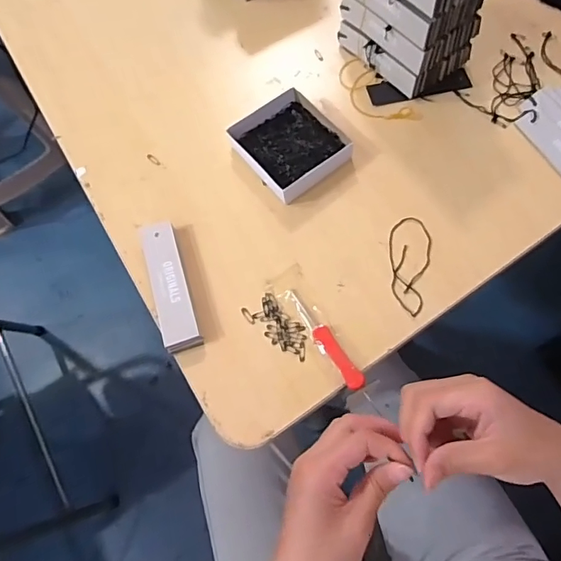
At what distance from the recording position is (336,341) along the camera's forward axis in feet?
1.442

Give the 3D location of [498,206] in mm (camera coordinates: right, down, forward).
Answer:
(231, -79, 467)

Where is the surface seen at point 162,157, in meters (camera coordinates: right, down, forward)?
(-0.130, -0.141, 0.531)

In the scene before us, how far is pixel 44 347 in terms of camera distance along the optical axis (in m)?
1.241

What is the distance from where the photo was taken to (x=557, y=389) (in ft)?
3.454

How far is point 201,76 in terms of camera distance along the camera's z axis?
0.568m

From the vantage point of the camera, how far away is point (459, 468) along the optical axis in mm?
303

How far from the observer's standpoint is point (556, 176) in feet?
1.534

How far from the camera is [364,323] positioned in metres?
0.445

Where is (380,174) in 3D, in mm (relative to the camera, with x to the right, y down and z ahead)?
(110, -117, 489)

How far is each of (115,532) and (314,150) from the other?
0.988 metres

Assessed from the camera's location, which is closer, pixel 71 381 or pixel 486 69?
pixel 486 69

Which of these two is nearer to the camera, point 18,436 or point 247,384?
point 247,384

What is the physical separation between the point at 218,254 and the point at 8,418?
3.314ft

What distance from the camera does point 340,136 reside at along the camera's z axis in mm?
497

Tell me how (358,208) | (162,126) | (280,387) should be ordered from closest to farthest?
(280,387)
(358,208)
(162,126)

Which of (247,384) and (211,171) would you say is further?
(211,171)

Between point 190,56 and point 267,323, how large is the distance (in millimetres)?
361

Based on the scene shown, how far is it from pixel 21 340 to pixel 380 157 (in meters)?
1.028

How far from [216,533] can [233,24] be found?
640mm

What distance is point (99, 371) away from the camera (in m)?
1.196

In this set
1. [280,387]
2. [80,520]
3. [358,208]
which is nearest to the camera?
[280,387]

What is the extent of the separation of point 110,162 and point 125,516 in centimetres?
88.5
